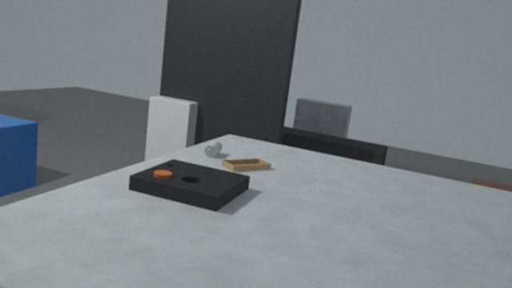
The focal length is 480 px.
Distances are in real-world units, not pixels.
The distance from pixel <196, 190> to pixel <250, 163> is 36.8 cm.
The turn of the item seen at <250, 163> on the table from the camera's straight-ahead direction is 54 deg.
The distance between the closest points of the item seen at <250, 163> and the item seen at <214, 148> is 6.3 cm.
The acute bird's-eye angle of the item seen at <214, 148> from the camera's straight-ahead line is 10 deg.
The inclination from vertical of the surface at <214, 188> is 90 deg.
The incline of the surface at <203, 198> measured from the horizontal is 90 deg.
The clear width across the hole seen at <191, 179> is 4.2 cm.
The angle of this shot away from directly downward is 78 deg.
